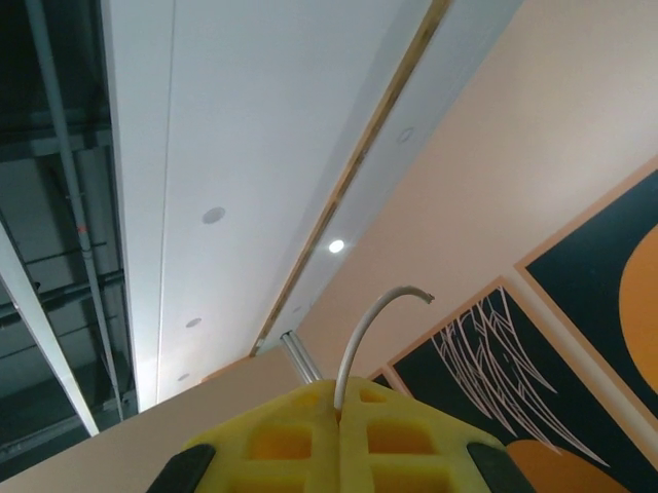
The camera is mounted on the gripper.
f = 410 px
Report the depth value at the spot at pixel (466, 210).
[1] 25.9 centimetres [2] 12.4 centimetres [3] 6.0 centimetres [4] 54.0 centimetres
4
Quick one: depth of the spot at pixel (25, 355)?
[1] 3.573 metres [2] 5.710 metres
1
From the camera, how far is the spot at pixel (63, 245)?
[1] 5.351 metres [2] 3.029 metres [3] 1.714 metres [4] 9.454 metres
2
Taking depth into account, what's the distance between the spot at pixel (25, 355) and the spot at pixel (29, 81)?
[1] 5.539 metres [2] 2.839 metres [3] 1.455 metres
2
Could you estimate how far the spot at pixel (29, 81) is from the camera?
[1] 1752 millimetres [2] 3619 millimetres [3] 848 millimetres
1
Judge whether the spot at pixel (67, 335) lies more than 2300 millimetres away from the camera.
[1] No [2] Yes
2
